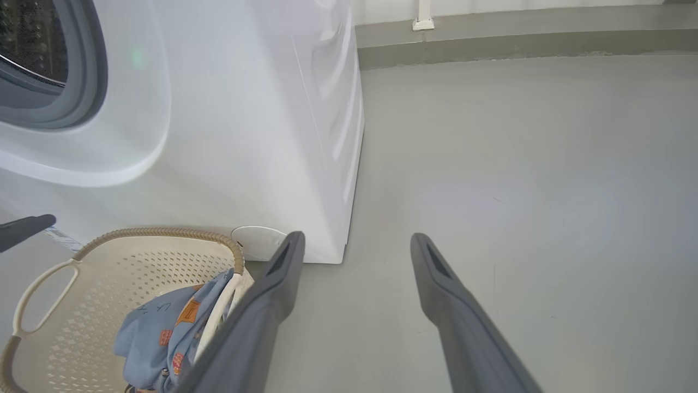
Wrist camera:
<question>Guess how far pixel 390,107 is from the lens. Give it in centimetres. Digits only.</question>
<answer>73.6</answer>
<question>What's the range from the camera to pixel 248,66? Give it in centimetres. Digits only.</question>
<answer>19.3</answer>
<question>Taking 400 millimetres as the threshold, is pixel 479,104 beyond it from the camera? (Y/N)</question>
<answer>Y</answer>
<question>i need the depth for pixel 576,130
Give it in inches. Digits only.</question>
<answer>22.4</answer>
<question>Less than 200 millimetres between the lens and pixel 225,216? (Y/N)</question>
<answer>N</answer>
